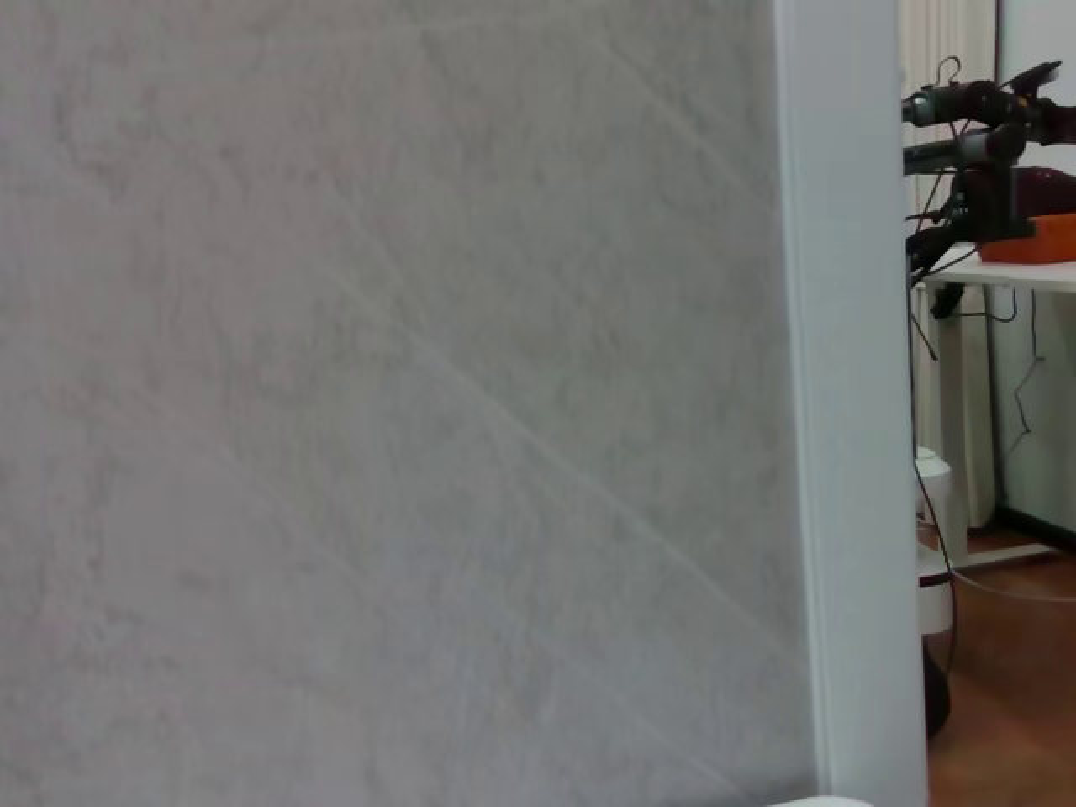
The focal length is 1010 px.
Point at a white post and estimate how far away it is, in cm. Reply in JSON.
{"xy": [849, 406], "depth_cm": 50.6}
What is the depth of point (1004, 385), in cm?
273.4
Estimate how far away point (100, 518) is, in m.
0.457
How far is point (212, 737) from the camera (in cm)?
48.0
